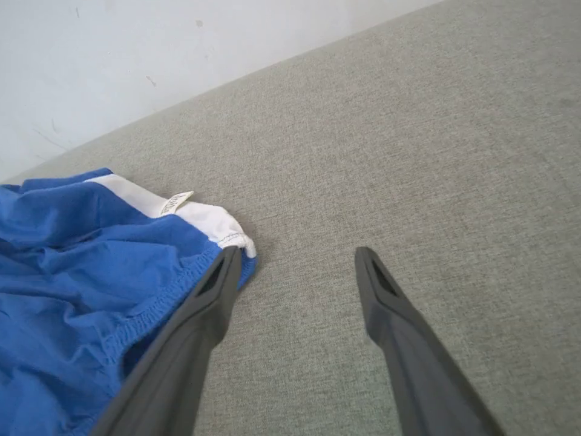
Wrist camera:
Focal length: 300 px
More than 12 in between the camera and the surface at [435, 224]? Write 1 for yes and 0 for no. 0
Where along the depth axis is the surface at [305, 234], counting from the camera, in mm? 196 mm
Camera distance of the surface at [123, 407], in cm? 6 cm
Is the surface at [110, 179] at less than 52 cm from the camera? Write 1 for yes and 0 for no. 1
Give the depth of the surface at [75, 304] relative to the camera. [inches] 7 in
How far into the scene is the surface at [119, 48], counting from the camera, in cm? 46 cm
